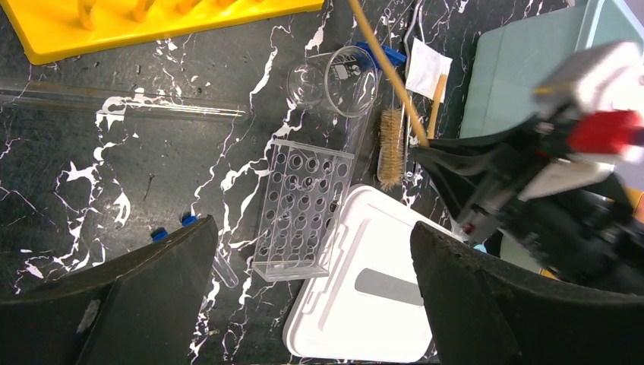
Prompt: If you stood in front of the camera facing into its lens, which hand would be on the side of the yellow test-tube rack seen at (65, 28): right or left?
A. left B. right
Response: B.

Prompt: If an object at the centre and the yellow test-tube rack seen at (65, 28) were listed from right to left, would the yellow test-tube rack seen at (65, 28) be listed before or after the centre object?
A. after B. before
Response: A.

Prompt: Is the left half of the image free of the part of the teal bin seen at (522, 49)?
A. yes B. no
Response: A.

